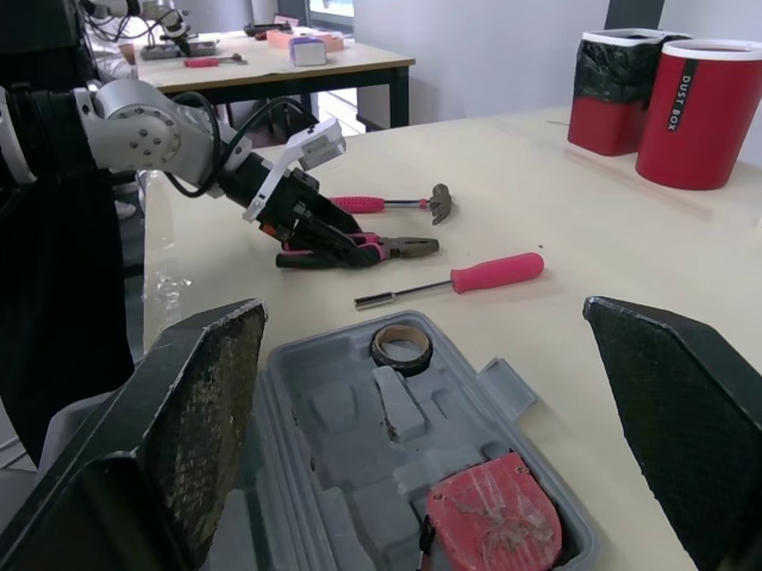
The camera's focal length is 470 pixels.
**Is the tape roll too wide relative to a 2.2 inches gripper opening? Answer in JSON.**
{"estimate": false}

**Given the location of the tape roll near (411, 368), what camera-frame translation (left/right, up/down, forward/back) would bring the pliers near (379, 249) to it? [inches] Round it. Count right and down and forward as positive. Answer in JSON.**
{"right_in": 1, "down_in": 3, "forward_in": -5}

